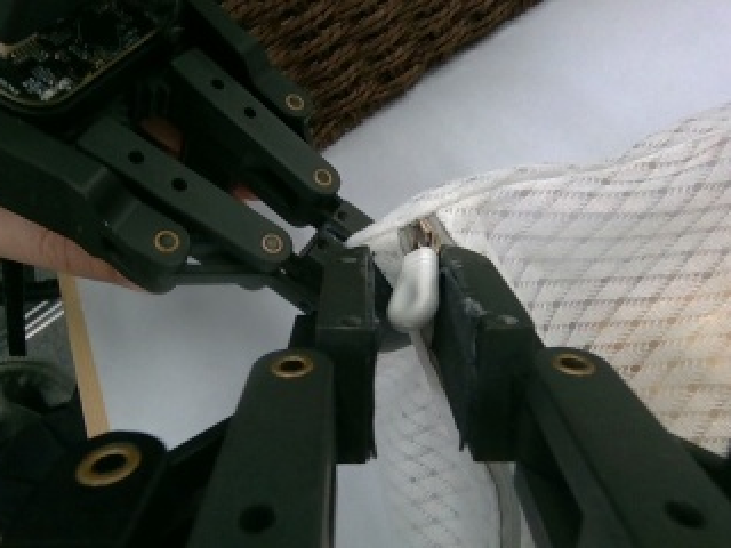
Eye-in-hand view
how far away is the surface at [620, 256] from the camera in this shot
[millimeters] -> 170 millimetres
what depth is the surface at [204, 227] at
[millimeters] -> 106 millimetres
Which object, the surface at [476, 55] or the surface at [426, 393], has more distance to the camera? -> the surface at [476, 55]
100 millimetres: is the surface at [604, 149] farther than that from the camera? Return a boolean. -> true
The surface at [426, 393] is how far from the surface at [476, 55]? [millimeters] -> 173 millimetres
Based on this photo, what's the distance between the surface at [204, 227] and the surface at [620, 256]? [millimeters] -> 139 millimetres
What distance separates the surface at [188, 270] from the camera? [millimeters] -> 110 millimetres
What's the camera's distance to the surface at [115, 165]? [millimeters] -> 102 millimetres
